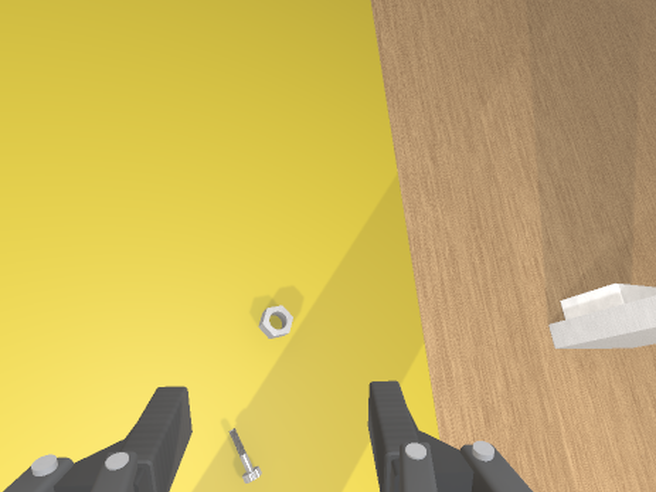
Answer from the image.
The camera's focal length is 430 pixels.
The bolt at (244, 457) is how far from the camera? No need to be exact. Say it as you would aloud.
thirteen inches
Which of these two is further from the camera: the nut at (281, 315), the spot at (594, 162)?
the spot at (594, 162)
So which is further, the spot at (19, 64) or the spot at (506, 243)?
the spot at (506, 243)
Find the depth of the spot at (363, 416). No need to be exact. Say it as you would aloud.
sixteen inches
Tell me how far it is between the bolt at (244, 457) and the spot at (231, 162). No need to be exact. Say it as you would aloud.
eleven inches
